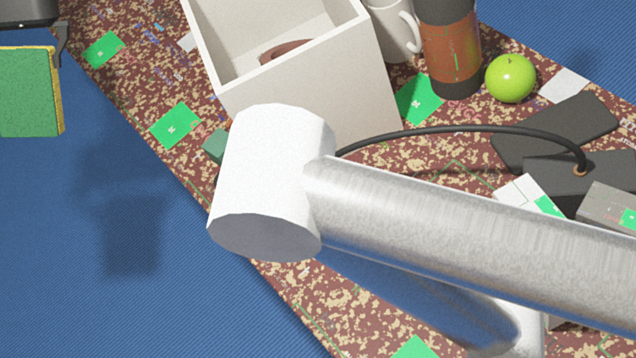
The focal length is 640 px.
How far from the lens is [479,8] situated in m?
2.06

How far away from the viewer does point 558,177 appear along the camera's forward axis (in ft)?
2.41

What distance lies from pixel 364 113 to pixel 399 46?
0.15 metres

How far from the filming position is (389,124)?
0.90 m

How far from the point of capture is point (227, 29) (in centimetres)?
103.8

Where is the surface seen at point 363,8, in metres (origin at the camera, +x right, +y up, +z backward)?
(0.053, 0.198, -0.747)

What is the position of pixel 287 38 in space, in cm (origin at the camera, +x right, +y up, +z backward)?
(-5.1, 23.7, -107.6)

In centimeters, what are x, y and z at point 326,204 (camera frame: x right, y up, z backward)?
(0.5, -1.4, -34.0)

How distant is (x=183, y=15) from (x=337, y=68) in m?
0.53

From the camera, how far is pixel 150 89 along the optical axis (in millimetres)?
1115

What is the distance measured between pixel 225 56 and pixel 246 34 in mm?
69

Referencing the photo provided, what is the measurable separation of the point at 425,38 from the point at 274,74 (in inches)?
8.43

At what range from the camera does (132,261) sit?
75.99 inches

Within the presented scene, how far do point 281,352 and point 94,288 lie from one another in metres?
0.66

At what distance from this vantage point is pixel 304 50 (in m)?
0.74

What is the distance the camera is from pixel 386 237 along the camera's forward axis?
33.3cm

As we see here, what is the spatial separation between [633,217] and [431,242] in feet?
1.13

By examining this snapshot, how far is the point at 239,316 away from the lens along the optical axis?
5.666ft
